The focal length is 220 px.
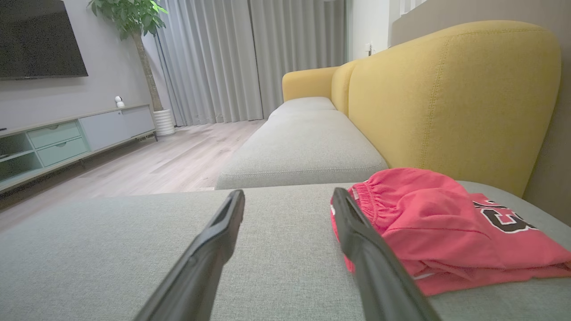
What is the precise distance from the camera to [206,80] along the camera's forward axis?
3679 millimetres

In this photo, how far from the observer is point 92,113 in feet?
6.76

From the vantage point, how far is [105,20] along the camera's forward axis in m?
2.57

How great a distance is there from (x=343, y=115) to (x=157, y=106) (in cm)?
306.0

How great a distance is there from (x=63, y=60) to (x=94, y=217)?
2681 mm

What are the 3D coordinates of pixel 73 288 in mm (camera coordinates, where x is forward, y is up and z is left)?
(260, -137, 263)

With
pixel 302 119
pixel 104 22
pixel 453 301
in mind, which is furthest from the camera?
pixel 104 22

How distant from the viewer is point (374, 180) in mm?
288

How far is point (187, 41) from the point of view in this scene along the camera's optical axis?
3444mm

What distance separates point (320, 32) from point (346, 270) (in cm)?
382.6

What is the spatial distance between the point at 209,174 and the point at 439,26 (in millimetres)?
1571

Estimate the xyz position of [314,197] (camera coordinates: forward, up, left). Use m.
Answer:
(0.413, -0.037, -0.053)

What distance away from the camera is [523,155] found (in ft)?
1.65

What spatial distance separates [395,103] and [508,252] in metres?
0.54

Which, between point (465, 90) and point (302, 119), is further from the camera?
point (302, 119)

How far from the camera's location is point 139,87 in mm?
3119

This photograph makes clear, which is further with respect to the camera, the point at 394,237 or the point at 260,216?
the point at 260,216

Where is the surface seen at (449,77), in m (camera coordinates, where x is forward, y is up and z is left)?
(0.466, 0.218, -0.355)

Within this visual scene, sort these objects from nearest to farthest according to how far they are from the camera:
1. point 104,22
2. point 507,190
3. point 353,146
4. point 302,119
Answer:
1. point 507,190
2. point 353,146
3. point 302,119
4. point 104,22

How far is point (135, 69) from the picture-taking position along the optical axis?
303.2 centimetres

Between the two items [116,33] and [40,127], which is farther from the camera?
[116,33]

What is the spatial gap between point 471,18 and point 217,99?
12.001 ft

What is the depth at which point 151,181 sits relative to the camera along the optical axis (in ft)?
5.36
